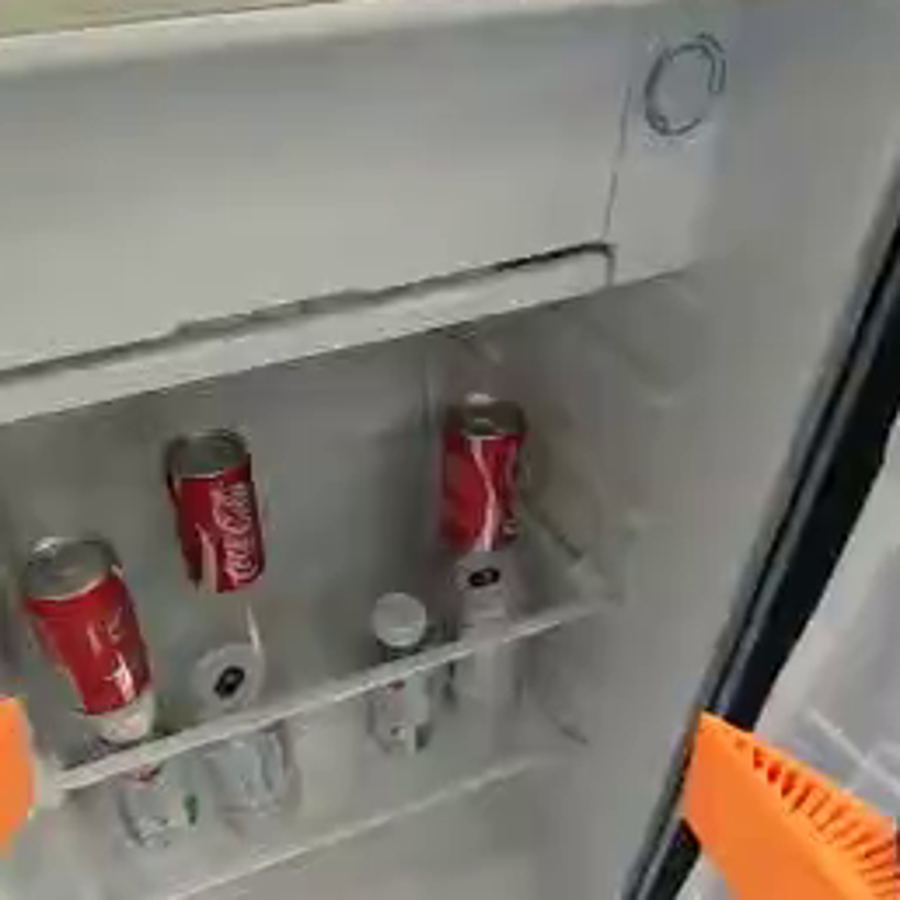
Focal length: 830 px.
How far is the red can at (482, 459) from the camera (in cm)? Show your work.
True span ≈ 10.9 cm
Edges: (476, 547), (487, 394)
Span in pixels = √((487 - 476)² + (547 - 394)²) = 153 px
Depth = focal length × true span / span in pixels = 830 × 10.9 / 153 = 59.1 cm
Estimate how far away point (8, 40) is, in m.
0.186
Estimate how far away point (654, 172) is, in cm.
37.7
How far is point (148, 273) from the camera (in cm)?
31.5
